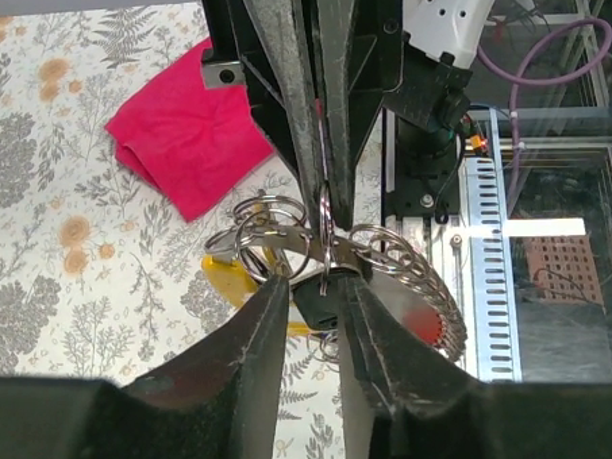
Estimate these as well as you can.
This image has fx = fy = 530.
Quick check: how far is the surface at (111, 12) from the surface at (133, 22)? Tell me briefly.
A string stretched from the surface at (111, 12) to the surface at (133, 22) would measure 47 millimeters.
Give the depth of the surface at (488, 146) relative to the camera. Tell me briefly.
The surface at (488, 146) has a depth from the camera of 600 millimeters.
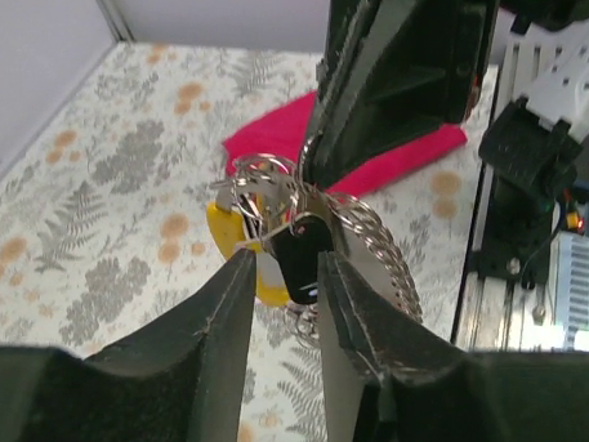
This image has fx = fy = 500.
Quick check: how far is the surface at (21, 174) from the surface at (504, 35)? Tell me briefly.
A string stretched from the surface at (21, 174) to the surface at (504, 35) would measure 783 millimeters.
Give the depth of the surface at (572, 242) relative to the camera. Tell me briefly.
The surface at (572, 242) has a depth from the camera of 554 millimeters.
